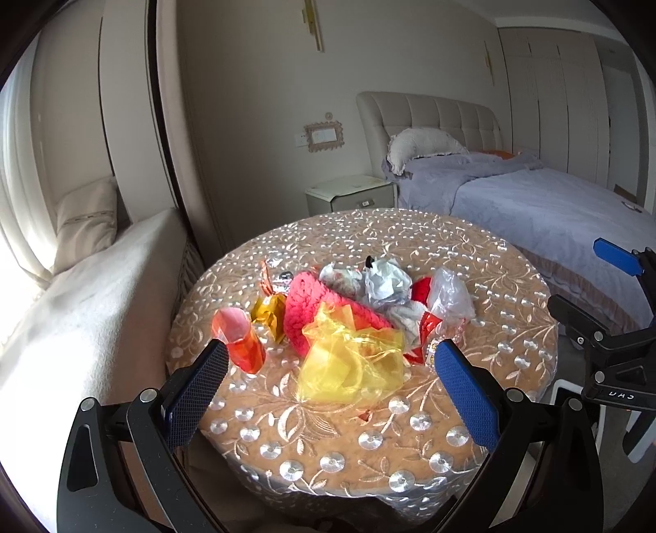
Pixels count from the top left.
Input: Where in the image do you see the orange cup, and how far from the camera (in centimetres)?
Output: (242, 343), 25.2 cm
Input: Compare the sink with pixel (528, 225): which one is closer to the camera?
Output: no sink in this image
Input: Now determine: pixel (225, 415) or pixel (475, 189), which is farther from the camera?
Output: pixel (475, 189)
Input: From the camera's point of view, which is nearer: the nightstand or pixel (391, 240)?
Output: pixel (391, 240)
